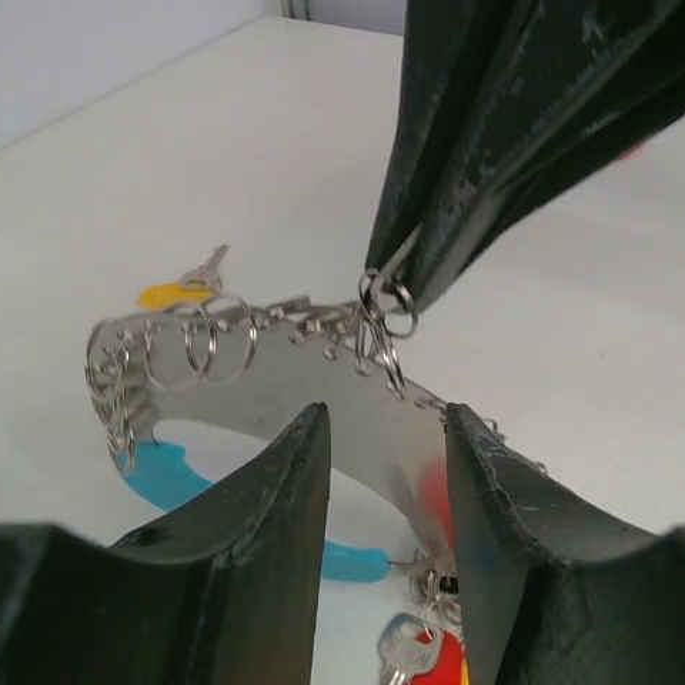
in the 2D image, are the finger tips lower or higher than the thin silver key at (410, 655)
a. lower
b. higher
b.
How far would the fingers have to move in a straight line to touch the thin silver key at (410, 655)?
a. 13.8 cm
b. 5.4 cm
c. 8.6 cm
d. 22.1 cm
a.
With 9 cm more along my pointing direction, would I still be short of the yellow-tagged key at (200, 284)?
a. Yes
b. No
a.
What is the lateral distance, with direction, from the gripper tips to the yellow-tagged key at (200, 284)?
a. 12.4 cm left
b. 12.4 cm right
a.
